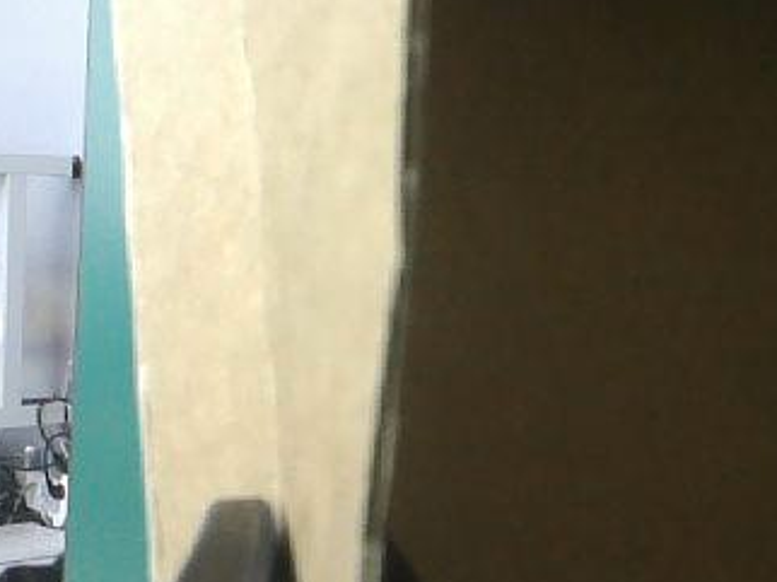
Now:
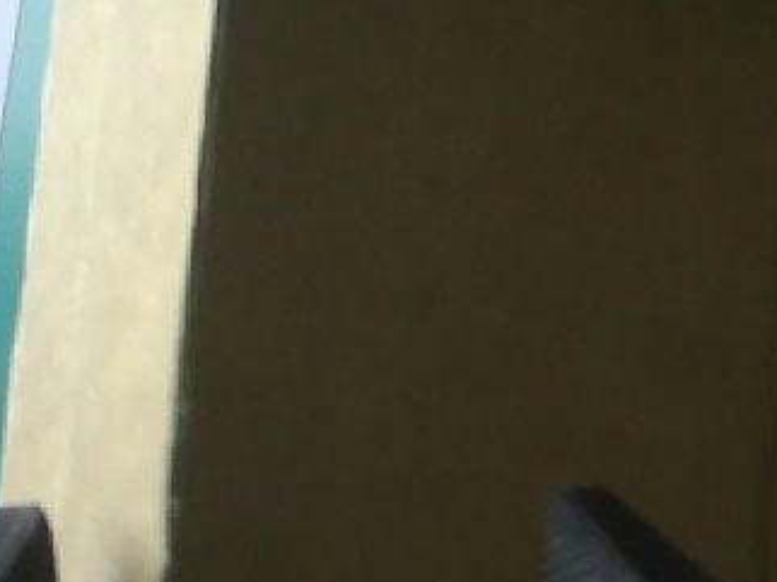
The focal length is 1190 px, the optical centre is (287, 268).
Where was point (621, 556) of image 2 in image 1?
on the gripper
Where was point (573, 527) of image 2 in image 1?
on the gripper
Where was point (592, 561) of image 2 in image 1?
on the gripper
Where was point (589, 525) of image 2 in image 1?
on the gripper
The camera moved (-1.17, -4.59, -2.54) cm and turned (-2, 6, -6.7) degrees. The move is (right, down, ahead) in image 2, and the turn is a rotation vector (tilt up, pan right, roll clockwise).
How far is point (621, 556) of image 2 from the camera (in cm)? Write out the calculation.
In image 1: it moves with the camera, so can't triangulate
Depth ≈ 9.9 cm
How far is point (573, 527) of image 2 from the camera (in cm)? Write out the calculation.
In image 1: it moves with the camera, so can't triangulate
Depth ≈ 10.8 cm
